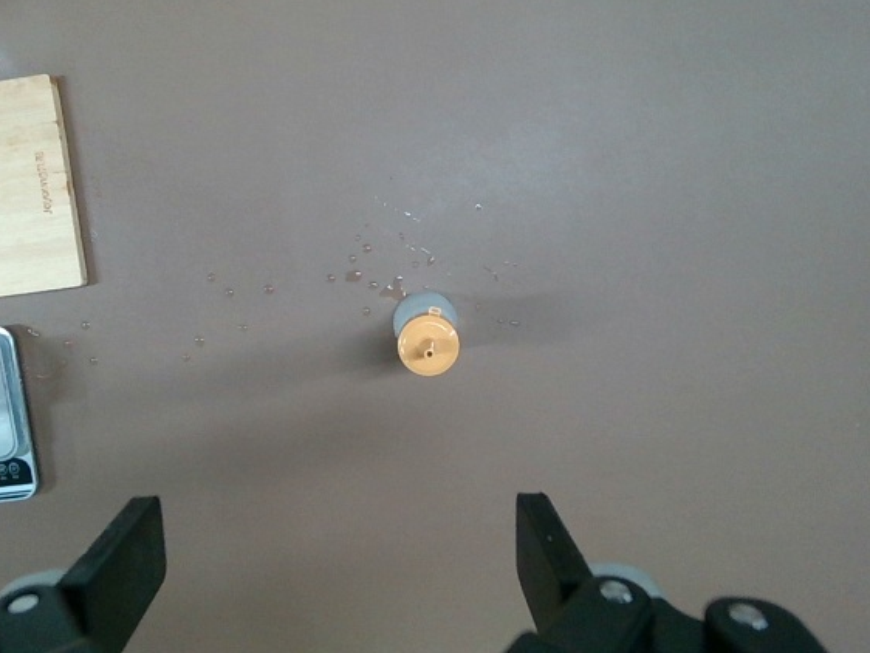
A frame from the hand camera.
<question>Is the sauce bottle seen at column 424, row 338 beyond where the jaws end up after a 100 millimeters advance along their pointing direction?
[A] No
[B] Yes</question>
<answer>[B] Yes</answer>
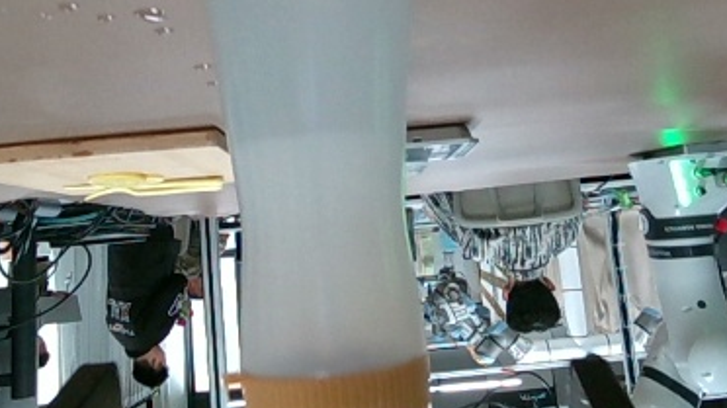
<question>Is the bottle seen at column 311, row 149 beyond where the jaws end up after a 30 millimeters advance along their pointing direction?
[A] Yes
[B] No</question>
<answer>[A] Yes</answer>
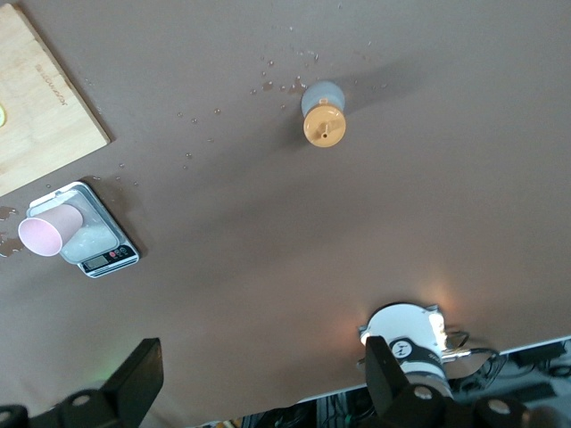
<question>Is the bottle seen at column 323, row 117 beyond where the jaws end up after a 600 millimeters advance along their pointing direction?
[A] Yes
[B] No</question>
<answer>[B] No</answer>
